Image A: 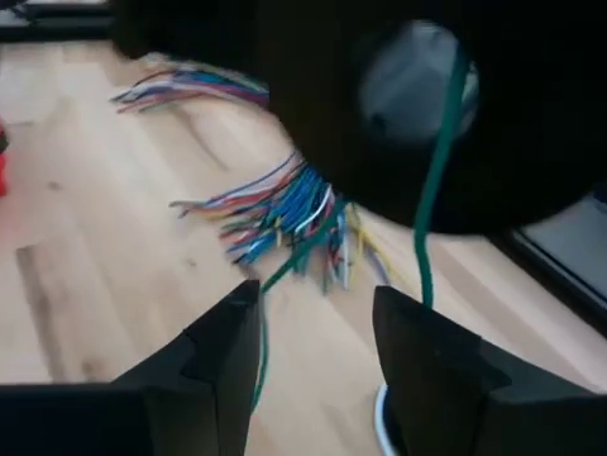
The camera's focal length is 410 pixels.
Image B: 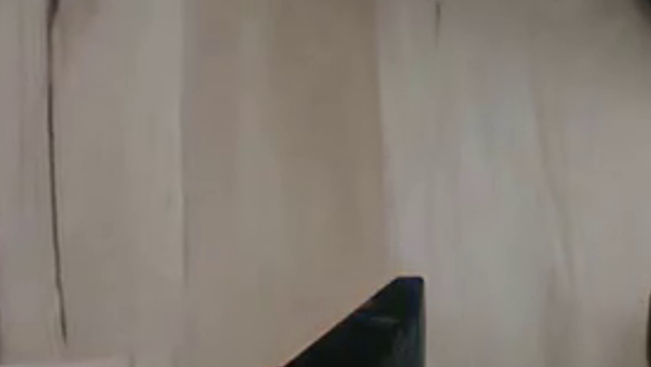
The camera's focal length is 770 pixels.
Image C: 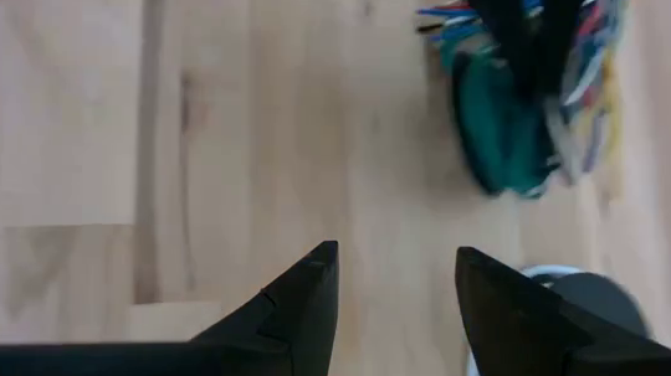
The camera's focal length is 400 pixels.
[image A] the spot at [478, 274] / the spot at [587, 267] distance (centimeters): 165
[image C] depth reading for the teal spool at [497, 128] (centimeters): 15
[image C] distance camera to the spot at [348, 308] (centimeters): 17
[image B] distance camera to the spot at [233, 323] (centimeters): 17
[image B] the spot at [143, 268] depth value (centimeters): 17
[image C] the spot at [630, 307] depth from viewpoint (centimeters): 17
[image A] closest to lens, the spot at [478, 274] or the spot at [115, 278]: spot at [115, 278]
